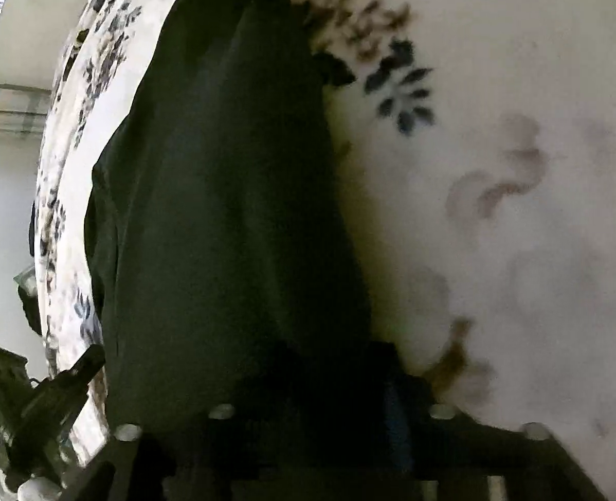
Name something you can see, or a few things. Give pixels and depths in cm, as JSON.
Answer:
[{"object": "floral bedspread", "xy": [564, 177], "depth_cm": 8.5}]

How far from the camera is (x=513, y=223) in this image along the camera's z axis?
0.321 feet

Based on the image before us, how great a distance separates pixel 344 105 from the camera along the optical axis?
13.7cm

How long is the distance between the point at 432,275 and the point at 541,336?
0.05 m

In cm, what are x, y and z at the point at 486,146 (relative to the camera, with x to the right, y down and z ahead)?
(6.5, -4.0, 10.2)

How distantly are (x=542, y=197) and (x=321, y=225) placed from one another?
0.08m

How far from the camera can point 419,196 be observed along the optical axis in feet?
0.39

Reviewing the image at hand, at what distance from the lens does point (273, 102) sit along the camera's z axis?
131 millimetres

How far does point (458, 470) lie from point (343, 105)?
144 mm

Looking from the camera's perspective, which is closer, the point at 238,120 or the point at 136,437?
the point at 136,437

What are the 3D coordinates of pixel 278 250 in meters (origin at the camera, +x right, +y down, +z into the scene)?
(-0.011, 0.000, 0.120)

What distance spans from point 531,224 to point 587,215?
23mm

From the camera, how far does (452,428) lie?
0.213ft

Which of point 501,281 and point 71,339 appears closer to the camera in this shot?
point 501,281

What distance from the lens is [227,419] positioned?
0.07 m

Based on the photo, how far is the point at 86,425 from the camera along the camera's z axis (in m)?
0.44

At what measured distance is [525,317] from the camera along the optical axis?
3.73 inches

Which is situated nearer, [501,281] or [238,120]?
[501,281]
